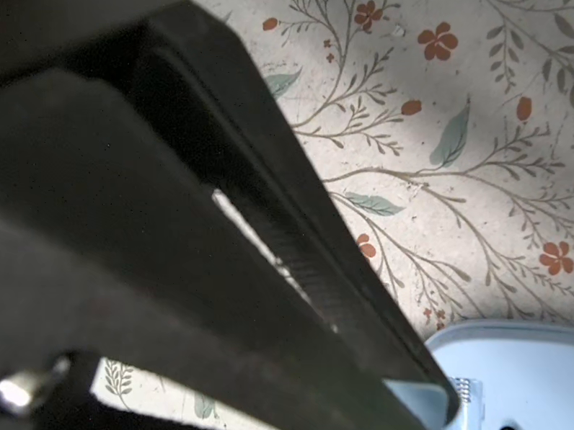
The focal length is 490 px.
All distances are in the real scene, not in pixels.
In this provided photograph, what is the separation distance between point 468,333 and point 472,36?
0.408ft

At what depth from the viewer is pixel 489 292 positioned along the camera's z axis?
0.209 metres

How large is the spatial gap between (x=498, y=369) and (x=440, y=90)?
119mm

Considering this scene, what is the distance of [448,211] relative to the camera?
218mm

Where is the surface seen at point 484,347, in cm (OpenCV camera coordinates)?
(7.5, 4.7, 17.4)

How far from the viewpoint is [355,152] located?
9.29 inches

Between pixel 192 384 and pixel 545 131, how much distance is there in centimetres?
19.7

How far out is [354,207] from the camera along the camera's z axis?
235mm

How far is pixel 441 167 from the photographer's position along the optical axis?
0.721 ft

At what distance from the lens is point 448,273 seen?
0.217m

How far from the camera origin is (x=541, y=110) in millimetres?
204

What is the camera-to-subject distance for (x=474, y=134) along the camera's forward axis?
0.705 ft

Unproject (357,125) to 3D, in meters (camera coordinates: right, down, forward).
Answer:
(0.035, -0.040, 0.236)

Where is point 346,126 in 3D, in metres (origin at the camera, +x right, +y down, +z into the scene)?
(0.030, -0.040, 0.238)

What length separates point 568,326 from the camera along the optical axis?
0.196m

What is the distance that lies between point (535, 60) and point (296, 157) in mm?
170

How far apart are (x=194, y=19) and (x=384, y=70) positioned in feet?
0.541
